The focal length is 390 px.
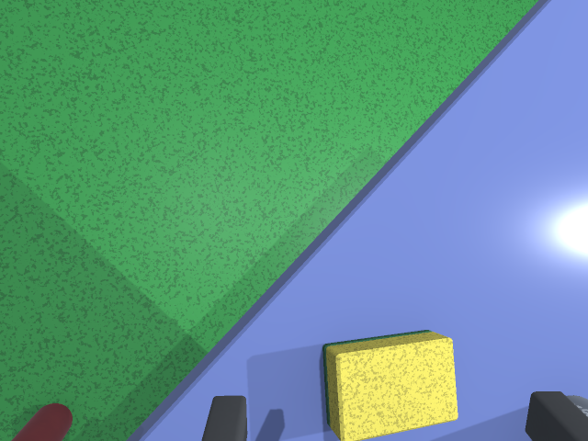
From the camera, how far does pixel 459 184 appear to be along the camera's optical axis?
30.7 cm

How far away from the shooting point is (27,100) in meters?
0.99

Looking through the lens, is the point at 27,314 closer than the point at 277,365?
No

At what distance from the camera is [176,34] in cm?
110.2

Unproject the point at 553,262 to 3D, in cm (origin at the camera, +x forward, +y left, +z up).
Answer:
(32.8, -22.1, -3.6)

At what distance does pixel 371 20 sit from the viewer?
126.9cm

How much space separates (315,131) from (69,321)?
863 millimetres

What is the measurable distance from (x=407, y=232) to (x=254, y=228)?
86.3 centimetres

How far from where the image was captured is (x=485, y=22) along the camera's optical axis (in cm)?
138.9

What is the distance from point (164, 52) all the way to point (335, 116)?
0.53m

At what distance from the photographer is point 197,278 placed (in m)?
1.08

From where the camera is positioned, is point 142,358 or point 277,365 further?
point 142,358

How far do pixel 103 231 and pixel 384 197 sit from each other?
935 millimetres

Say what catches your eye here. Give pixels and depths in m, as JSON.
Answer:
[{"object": "sponge", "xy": [389, 384], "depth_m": 0.252}]

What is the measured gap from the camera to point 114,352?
3.338 feet

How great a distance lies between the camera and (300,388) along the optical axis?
0.870 ft

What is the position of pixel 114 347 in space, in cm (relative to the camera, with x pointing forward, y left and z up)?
(101.8, 47.4, -33.6)

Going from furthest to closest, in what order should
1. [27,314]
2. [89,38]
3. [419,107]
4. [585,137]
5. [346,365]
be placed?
[419,107] > [89,38] > [27,314] > [585,137] > [346,365]
